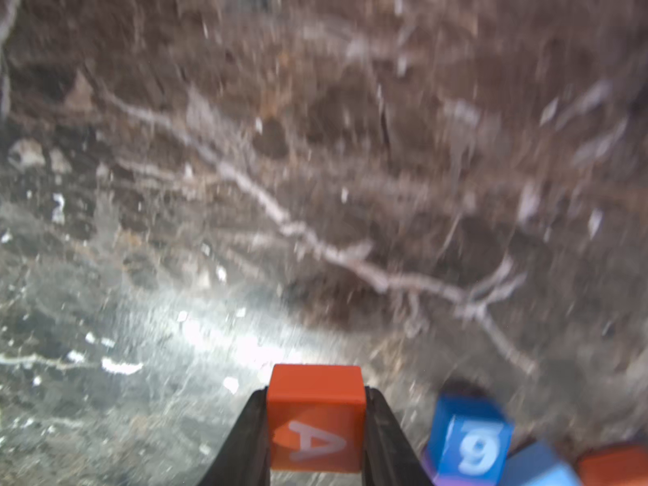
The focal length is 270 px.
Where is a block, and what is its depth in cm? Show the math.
Location: (316, 397)
Opposite edges: (267, 417), (364, 419)
Apparent span = sqrt((364 - 267)**2 + (419 - 417)**2) = 97 px
Real span ~ 2.9 cm
Depth = focal length * real span / apparent span = 270 * 2.9 / 97 = 8.1 cm
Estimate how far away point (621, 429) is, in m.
0.140
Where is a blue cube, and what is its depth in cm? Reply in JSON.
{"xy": [465, 454], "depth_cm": 12.7}
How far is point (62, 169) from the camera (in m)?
0.126
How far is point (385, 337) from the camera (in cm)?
13.5
